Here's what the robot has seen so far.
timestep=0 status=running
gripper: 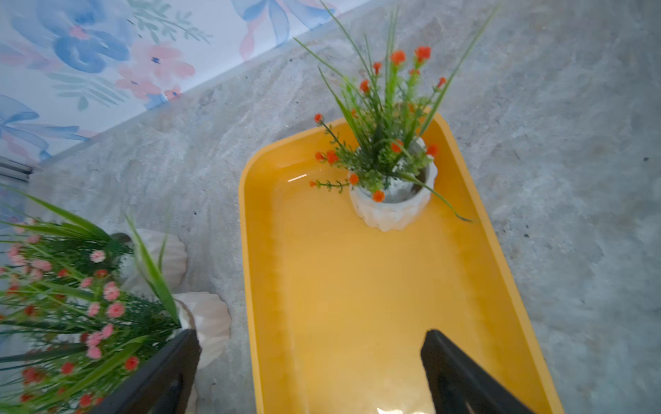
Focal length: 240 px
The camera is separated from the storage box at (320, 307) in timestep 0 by 30 centimetres.
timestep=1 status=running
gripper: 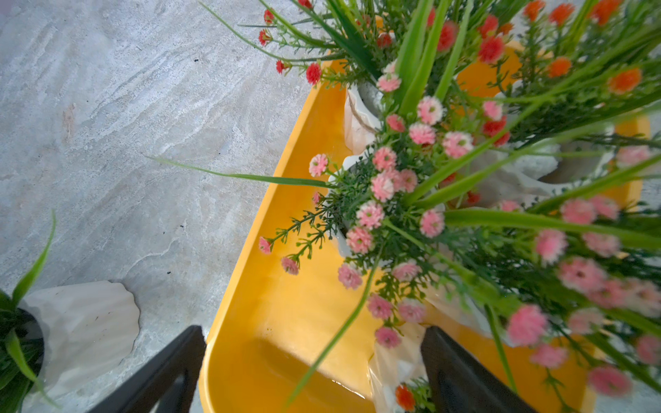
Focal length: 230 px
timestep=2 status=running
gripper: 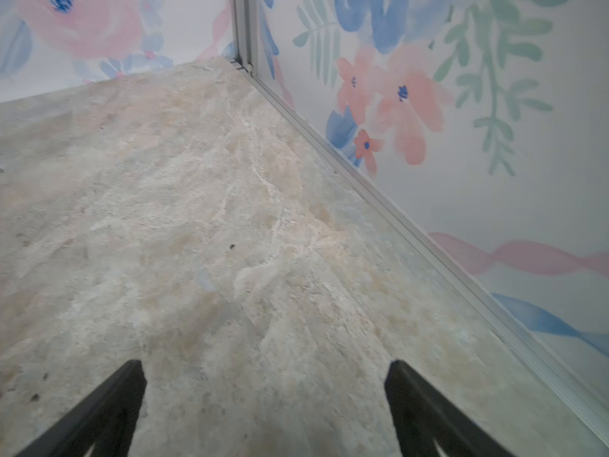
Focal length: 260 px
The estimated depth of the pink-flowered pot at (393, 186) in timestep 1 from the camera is 10 centimetres.
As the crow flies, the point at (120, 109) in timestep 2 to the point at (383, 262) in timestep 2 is 38 centimetres.
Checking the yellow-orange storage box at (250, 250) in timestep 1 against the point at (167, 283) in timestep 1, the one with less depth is the yellow-orange storage box at (250, 250) in timestep 1.
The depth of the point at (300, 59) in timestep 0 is 42 centimetres.
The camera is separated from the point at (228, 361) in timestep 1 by 21 centimetres.
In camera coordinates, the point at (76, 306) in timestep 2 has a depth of 17 centimetres.
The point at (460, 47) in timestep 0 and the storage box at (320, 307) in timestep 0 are 40 centimetres apart.
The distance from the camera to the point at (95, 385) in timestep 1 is 25 centimetres.
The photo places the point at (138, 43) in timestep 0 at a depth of 35 centimetres.
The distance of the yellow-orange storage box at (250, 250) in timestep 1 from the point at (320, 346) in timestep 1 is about 12 centimetres.
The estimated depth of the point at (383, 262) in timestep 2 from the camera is 24 centimetres.
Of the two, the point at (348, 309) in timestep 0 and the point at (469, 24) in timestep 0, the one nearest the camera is the point at (348, 309) in timestep 0.
